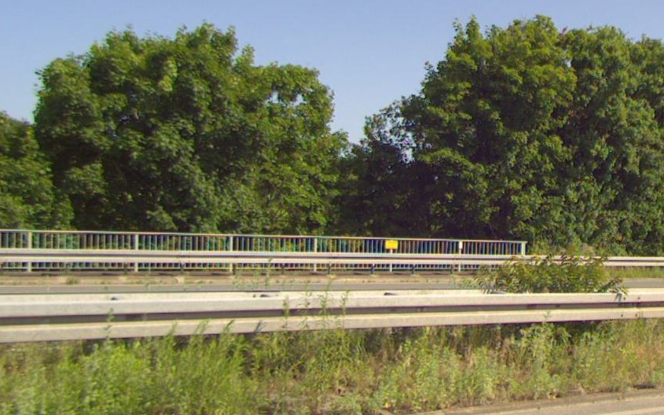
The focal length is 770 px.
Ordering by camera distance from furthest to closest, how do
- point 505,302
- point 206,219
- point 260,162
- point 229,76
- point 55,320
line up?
1. point 260,162
2. point 229,76
3. point 206,219
4. point 505,302
5. point 55,320

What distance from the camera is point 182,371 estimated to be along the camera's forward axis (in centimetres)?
620

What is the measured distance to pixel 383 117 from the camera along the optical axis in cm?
3395

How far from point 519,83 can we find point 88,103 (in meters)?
14.0

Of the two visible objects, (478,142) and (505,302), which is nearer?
(505,302)

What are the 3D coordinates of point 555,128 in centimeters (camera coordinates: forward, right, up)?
(3438, 1022, 350)

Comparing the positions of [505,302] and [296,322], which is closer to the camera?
[296,322]

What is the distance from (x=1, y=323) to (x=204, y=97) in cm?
1745

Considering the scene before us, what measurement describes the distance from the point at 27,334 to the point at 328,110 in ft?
71.4

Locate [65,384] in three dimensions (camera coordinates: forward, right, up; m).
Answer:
(6.18, -1.94, -1.28)

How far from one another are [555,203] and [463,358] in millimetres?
21645

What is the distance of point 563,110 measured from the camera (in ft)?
98.4

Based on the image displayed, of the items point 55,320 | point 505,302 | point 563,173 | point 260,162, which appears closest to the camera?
point 55,320

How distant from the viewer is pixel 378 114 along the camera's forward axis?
34.0 m

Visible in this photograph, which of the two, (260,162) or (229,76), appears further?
(260,162)

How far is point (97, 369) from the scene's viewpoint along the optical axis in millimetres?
5930

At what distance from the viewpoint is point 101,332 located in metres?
6.08

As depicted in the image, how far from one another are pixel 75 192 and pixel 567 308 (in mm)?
18887

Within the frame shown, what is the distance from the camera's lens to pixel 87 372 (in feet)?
19.8

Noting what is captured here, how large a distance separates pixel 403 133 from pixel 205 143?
10.4 m

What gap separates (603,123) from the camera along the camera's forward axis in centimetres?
2815

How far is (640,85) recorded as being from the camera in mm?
29657

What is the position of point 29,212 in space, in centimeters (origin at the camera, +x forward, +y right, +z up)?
(2316, -810, -17)
